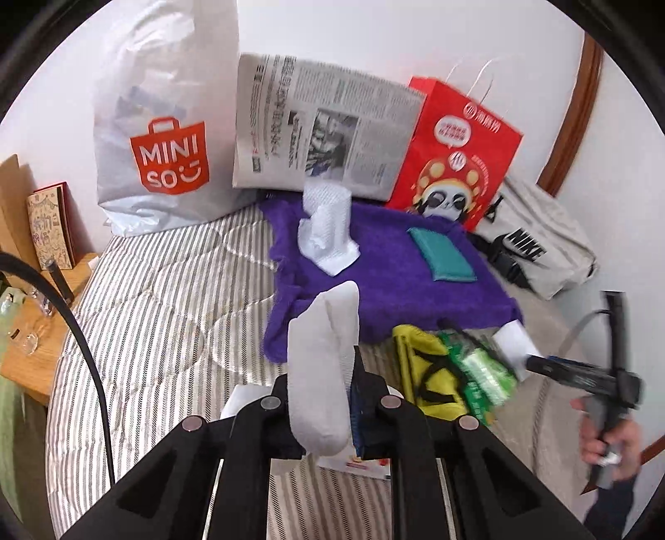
Let me check the distance from the crumpled white cloth at (x=328, y=227) to the spot at pixel (x=260, y=444). (in metres)
Answer:
0.257 m
Camera distance of the teal sponge at (x=442, y=254) (metres)?
Answer:
0.378 m
I'd like the distance from the camera to the spot at pixel (x=260, y=444). (in metres)
Answer:
0.058 m
Estimate, in the real 3D scene, the distance from the yellow pouch at (x=420, y=372) to the folded white cloth at (x=324, y=374). (in metres)
Answer:
0.162 m
Length of the straight line joining the Nike bag at (x=536, y=241) and the red paper bag at (x=457, y=154) (metres)?
Answer:
0.254 m
How far apart, point to point, are the green packet at (x=482, y=374) and the spot at pixel (x=412, y=238) (metres)?
Answer:
0.257 m
Give the depth of the folded white cloth at (x=324, y=374) relative to the camera. (in metres)
Answer:
0.084 m
Tell me the distance from the viewpoint to the Nike bag at (x=536, y=241). (in metres)
Answer:
0.395 m
